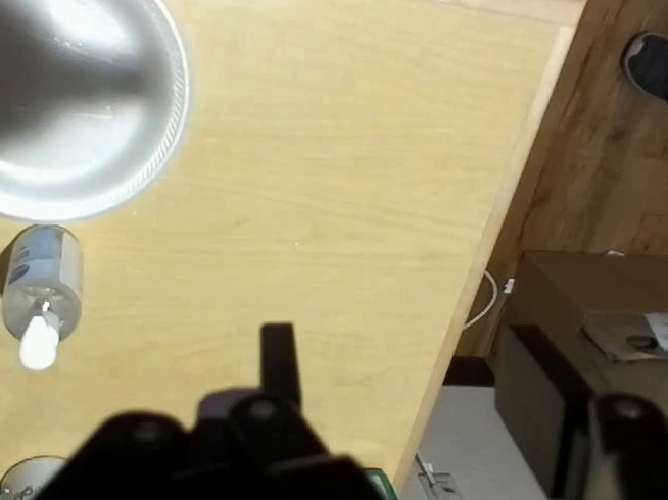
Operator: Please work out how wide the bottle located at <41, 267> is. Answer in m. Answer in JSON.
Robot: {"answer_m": 0.055}
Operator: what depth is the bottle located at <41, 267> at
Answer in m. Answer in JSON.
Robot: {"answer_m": 0.559}
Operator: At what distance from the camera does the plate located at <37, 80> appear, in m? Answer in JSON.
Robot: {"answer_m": 0.564}
